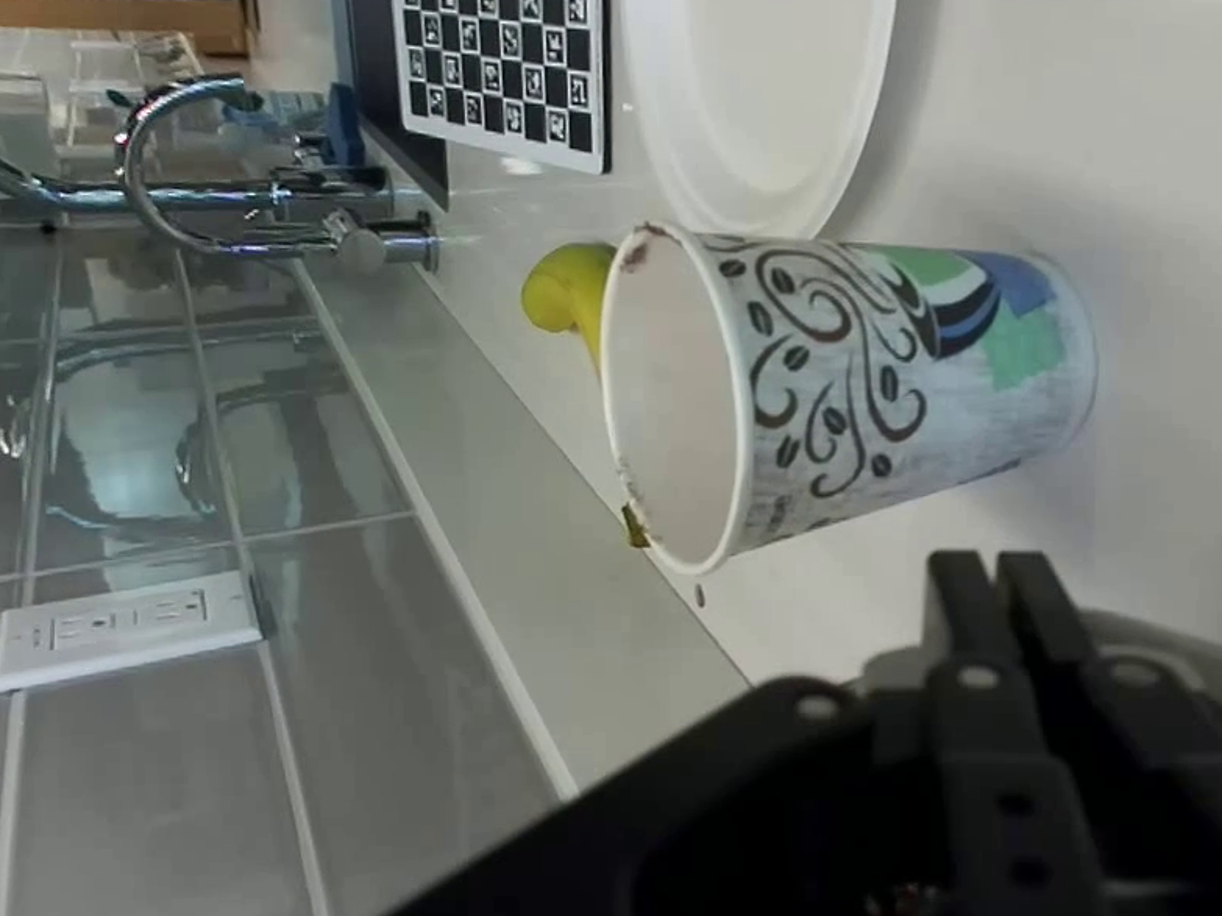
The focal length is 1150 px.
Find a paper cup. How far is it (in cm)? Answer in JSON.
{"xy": [834, 375], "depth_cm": 25.4}
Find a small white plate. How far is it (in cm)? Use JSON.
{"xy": [757, 31], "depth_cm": 43.8}
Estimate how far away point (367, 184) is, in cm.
109.8
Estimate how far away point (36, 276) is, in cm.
103.2
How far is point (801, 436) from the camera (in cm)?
25.1
